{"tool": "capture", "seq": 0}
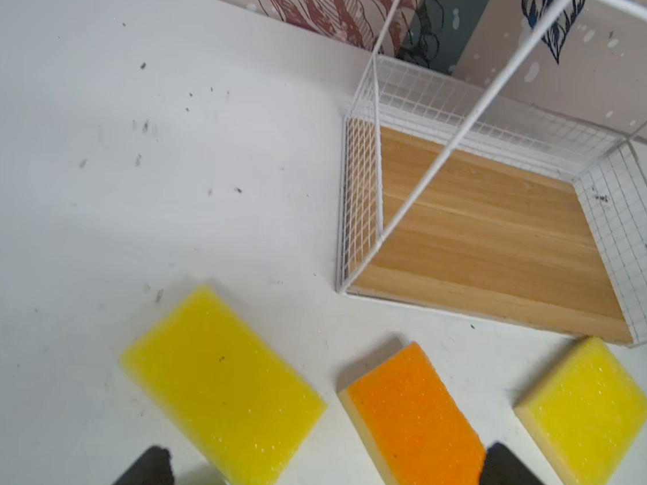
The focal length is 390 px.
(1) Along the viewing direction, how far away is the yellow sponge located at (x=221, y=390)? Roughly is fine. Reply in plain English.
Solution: From the look of it, the yellow sponge located at (x=221, y=390) is 0.24 m from the camera.
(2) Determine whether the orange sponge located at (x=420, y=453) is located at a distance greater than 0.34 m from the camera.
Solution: No
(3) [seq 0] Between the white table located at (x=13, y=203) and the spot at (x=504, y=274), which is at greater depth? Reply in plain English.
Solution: Of the white table located at (x=13, y=203) and the spot at (x=504, y=274), the more remote from the camera is the spot at (x=504, y=274).
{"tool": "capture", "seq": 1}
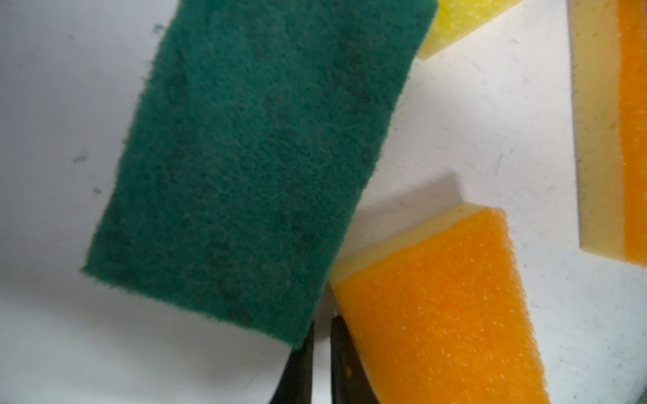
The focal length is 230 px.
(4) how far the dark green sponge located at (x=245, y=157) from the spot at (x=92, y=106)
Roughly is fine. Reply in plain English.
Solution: The dark green sponge located at (x=245, y=157) and the spot at (x=92, y=106) sit about 0.06 m from each other.
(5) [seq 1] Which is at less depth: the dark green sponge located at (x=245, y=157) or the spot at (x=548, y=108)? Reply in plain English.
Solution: Between the dark green sponge located at (x=245, y=157) and the spot at (x=548, y=108), the one that comes first in depth is the dark green sponge located at (x=245, y=157).
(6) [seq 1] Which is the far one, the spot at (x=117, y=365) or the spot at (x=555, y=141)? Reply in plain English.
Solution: Of the spot at (x=117, y=365) and the spot at (x=555, y=141), the camera is farther from the spot at (x=555, y=141).
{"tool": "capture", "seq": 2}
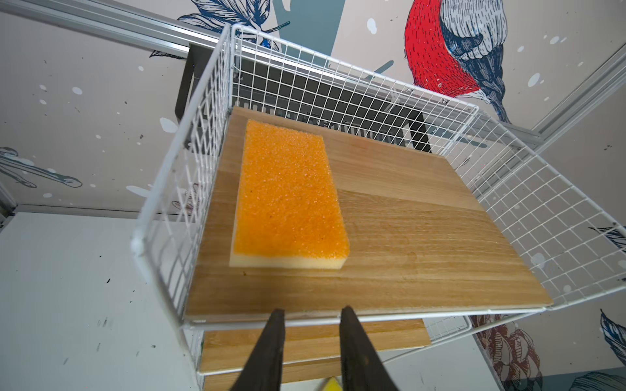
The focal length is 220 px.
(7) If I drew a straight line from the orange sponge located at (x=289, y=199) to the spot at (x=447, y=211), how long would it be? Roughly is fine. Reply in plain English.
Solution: distance from the orange sponge located at (x=289, y=199) to the spot at (x=447, y=211) is roughly 0.18 m
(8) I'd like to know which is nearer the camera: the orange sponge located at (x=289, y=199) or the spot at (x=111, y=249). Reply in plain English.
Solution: Of the orange sponge located at (x=289, y=199) and the spot at (x=111, y=249), the lower depth value goes to the orange sponge located at (x=289, y=199).
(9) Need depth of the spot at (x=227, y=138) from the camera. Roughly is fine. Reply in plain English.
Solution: Measured from the camera, the spot at (x=227, y=138) is 0.19 m away.
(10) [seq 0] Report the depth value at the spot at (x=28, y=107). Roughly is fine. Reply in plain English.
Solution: The distance between the camera and the spot at (x=28, y=107) comes out to 0.32 m.
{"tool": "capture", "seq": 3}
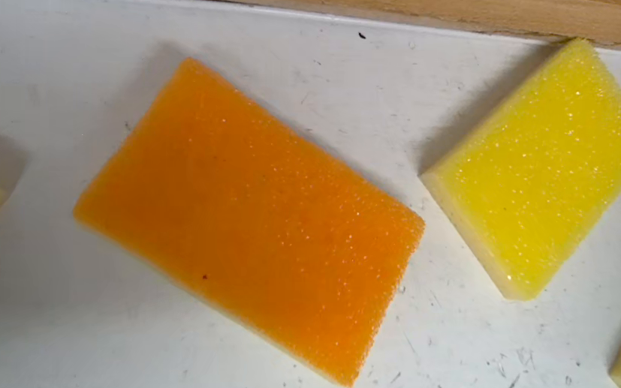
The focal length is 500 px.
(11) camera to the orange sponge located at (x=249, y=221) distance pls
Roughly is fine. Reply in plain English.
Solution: Relative to the camera, the orange sponge located at (x=249, y=221) sits at a depth of 0.20 m.
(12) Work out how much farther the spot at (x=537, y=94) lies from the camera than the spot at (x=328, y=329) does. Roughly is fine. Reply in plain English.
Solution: With the spot at (x=328, y=329) set to zero depth, the spot at (x=537, y=94) sits at 0.03 m.
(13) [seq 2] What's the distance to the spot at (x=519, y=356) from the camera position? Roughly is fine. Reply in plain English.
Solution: The distance from the camera to the spot at (x=519, y=356) is 0.57 m.
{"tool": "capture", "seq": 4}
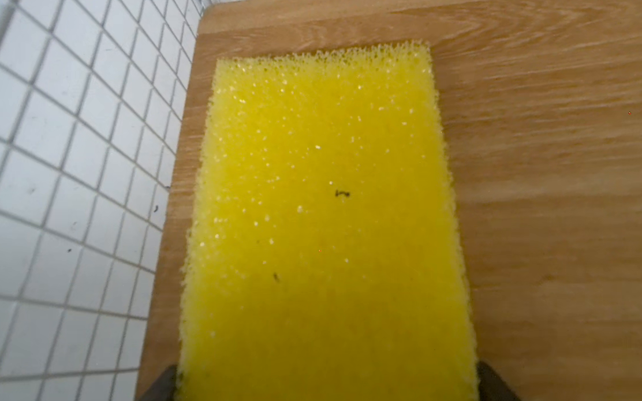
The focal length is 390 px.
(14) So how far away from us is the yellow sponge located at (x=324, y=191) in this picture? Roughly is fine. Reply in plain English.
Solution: Relative to the camera, the yellow sponge located at (x=324, y=191) sits at a depth of 0.10 m.
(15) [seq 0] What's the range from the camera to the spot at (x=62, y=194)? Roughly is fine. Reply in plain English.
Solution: The distance between the lens and the spot at (x=62, y=194) is 0.29 m.
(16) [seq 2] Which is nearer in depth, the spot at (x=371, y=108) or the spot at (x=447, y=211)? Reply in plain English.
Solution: Of the spot at (x=371, y=108) and the spot at (x=447, y=211), the lower depth value goes to the spot at (x=447, y=211).
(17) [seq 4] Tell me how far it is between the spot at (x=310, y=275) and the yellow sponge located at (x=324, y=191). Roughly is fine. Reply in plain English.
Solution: Measured point to point, the spot at (x=310, y=275) and the yellow sponge located at (x=324, y=191) are 0.02 m apart.
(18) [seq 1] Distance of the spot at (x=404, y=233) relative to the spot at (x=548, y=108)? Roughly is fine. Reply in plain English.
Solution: The segment joining the spot at (x=548, y=108) and the spot at (x=404, y=233) has a length of 0.09 m.
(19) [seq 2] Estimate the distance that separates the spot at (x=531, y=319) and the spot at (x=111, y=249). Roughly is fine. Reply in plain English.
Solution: The distance separating the spot at (x=531, y=319) and the spot at (x=111, y=249) is roughly 1.01 m.
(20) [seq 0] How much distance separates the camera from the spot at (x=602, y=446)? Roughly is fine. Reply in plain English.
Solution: Measured from the camera, the spot at (x=602, y=446) is 0.30 m away.
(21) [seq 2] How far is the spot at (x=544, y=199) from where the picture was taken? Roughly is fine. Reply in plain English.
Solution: The spot at (x=544, y=199) appears at a camera distance of 0.55 m.
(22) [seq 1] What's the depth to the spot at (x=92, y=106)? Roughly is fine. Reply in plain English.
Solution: The spot at (x=92, y=106) has a depth from the camera of 0.08 m.
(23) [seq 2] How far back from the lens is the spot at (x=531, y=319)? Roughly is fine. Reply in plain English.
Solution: The spot at (x=531, y=319) appears at a camera distance of 0.55 m.
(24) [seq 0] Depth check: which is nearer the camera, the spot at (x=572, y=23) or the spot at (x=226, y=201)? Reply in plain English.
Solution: From the camera's viewpoint, the closer of the spot at (x=572, y=23) and the spot at (x=226, y=201) is the spot at (x=226, y=201).
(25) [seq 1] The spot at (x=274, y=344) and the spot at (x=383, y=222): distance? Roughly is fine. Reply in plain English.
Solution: The spot at (x=274, y=344) and the spot at (x=383, y=222) are 0.07 m apart.
